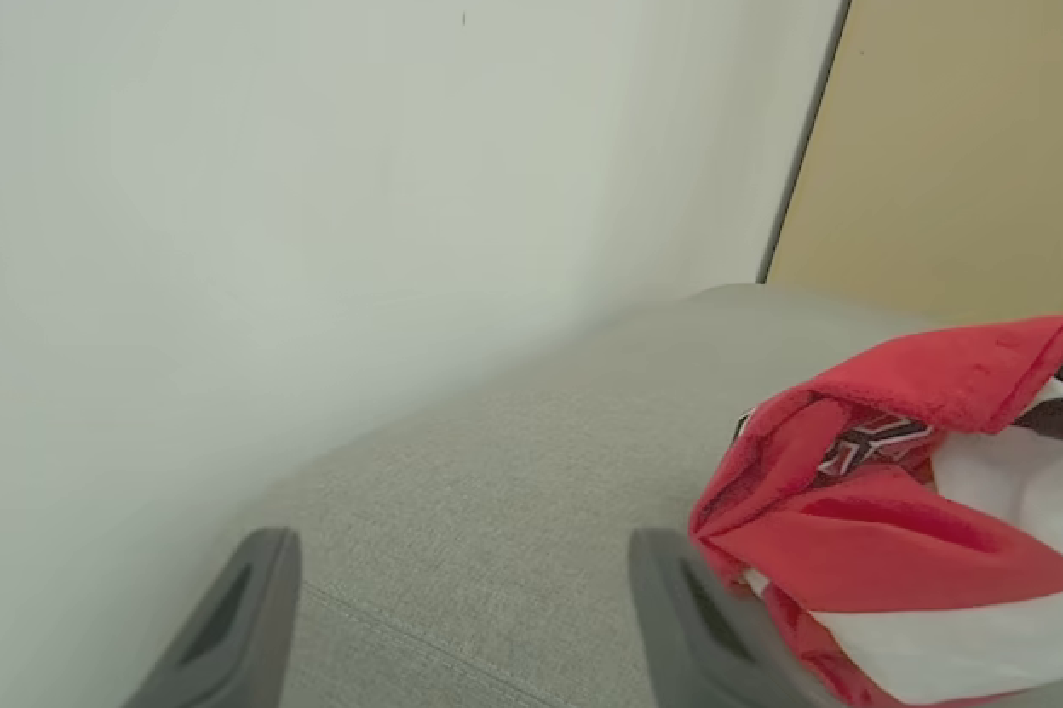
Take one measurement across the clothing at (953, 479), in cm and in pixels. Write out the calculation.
True span ≈ 14.4 cm
Endpoints: (943, 331), (968, 701)
Span in the image = sqrt((968 - 943)^2 + (701 - 331)^2) = 371 px
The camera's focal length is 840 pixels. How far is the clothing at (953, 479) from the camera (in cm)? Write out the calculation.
Depth = focal length * true span / span in the image = 840 * 14.4 / 371 = 32.6 cm
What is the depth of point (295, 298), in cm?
57.2
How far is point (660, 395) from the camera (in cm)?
58.5
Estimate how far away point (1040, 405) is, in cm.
32.1
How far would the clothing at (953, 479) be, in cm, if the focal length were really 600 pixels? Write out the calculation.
Depth = focal length * true span / span in the image = 600 * 14.4 / 371 = 23.3 cm
